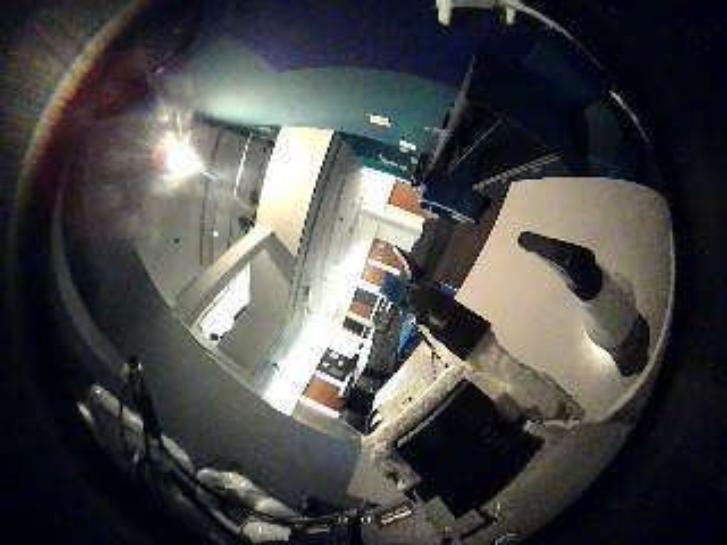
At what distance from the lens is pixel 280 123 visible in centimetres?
276.3

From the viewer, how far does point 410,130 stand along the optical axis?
1.987 meters

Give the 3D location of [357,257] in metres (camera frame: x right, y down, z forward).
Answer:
(-0.126, -0.425, 6.670)

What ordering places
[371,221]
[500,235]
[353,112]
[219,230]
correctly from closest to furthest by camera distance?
[500,235], [353,112], [219,230], [371,221]

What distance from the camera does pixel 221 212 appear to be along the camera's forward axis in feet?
12.143

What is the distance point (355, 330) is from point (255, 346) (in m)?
3.892

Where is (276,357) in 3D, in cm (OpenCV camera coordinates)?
(-233.8, 245.1, 412.6)

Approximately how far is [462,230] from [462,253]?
2.284ft

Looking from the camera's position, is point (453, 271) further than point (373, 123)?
Yes

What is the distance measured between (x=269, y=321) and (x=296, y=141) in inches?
173.24

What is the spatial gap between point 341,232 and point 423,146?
3.657 m

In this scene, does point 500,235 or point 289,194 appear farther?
point 289,194

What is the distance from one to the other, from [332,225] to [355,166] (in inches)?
73.89

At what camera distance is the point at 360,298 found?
6821 millimetres

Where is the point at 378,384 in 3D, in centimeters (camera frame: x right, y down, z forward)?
(26.6, 180.3, 235.6)

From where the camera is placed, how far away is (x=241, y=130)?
3.312 metres

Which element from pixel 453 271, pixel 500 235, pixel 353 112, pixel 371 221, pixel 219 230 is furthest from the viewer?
pixel 371 221

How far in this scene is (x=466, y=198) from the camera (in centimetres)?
227.1

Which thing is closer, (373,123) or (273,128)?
(373,123)

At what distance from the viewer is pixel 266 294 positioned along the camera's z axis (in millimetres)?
4029

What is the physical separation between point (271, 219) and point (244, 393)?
3.548 metres

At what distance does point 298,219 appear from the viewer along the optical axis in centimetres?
349.5

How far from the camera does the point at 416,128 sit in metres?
1.862
